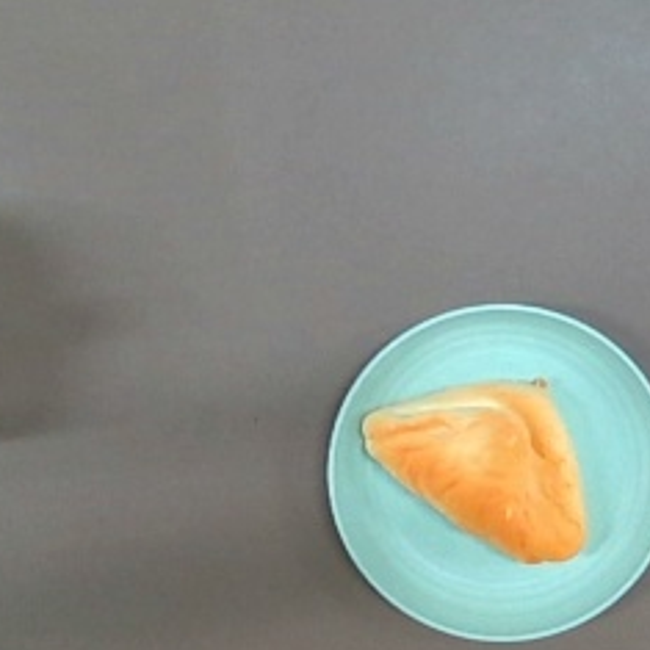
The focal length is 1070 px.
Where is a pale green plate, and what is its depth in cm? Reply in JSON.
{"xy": [460, 587], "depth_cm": 63.9}
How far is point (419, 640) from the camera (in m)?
0.66
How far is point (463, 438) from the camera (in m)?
0.59
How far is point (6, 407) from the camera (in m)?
0.64
